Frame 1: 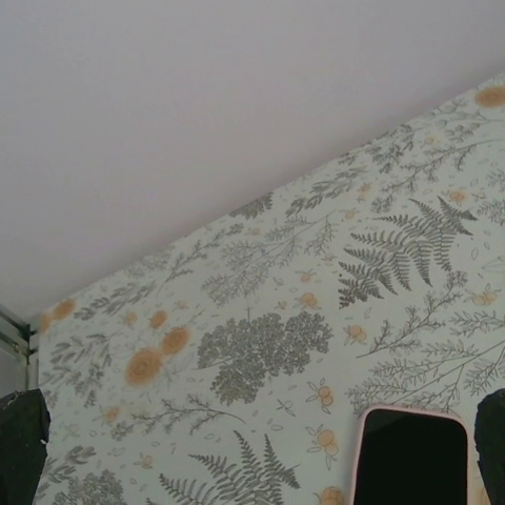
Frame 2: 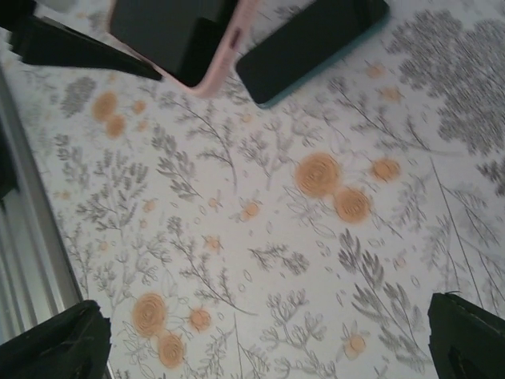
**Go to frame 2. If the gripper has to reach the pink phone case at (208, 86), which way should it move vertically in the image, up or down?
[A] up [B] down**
[A] up

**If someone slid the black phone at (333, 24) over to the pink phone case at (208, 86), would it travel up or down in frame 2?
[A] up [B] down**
[B] down

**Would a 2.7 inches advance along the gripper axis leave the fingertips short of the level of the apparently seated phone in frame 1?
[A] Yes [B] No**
[A] Yes

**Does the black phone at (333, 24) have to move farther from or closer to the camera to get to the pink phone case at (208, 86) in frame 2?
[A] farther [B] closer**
[B] closer

